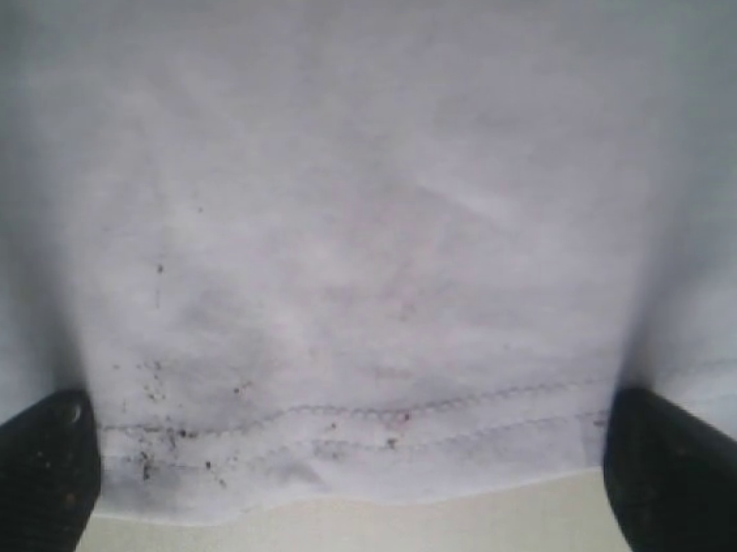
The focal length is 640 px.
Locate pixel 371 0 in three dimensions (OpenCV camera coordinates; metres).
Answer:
(0.000, -0.042, 0.098)

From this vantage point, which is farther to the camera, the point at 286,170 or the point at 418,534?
the point at 418,534

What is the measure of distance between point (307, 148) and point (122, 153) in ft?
0.10

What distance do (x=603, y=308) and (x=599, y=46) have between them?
44mm

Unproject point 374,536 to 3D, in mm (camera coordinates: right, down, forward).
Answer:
(1, 52, 131)

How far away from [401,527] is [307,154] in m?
0.08

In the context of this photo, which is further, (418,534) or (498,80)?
(418,534)

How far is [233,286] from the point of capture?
0.11 metres

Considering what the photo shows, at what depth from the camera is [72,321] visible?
0.375 feet

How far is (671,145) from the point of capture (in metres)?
0.11

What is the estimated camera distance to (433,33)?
0.328 ft

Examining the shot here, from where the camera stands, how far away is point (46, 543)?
10.1cm

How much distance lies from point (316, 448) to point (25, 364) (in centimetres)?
5.5

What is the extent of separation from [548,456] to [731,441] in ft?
0.11

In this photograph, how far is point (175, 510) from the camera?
0.12 metres

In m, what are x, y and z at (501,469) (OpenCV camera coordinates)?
(0.025, 0.037, 0.125)

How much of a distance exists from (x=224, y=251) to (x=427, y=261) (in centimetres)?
3.5

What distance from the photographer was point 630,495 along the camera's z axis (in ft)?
0.38

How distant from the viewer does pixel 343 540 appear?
0.430ft

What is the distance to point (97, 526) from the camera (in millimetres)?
128
